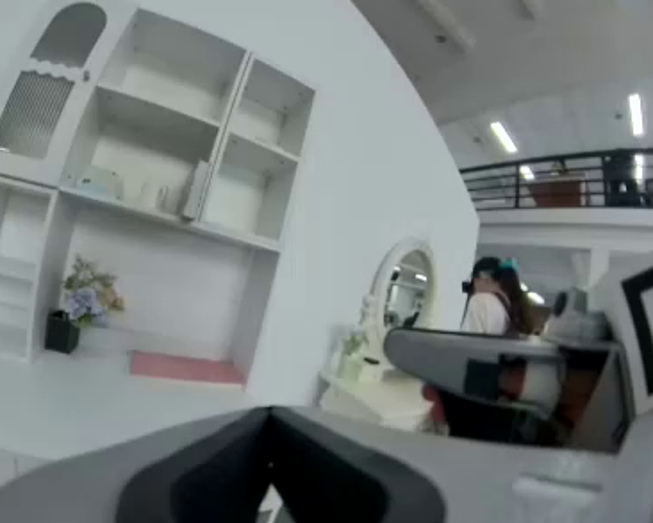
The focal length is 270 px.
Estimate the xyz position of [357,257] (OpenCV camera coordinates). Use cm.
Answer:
(16.1, -1.9, 141.2)

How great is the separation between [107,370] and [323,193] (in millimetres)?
1117

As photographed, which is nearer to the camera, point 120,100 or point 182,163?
point 120,100

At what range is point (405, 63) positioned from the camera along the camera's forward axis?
3795 millimetres

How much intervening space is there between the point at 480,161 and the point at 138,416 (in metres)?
6.400

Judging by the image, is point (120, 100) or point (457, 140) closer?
point (120, 100)

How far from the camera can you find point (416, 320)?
5.989 ft

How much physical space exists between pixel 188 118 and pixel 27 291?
797mm

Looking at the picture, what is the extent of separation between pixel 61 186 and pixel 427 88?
5.194 metres

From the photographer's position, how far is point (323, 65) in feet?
4.028

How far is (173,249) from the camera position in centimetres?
87.0

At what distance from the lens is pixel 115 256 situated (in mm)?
741

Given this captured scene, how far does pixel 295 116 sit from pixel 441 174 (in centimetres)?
128.3

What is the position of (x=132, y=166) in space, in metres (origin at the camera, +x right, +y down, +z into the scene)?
(-0.657, -0.350, 0.757)

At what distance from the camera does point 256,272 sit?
0.985 m

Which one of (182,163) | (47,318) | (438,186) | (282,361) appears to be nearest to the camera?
(47,318)

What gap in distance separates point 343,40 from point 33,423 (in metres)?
2.005

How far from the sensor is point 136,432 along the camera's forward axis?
0.425 metres

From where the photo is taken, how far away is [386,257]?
5.042 feet

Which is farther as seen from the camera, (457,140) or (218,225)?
(457,140)

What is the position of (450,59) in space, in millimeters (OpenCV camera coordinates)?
(1968, -2926, 3497)

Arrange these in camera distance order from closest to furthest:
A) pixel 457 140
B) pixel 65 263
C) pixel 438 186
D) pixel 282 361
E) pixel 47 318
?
1. pixel 47 318
2. pixel 65 263
3. pixel 282 361
4. pixel 438 186
5. pixel 457 140

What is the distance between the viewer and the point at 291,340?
46.92 inches
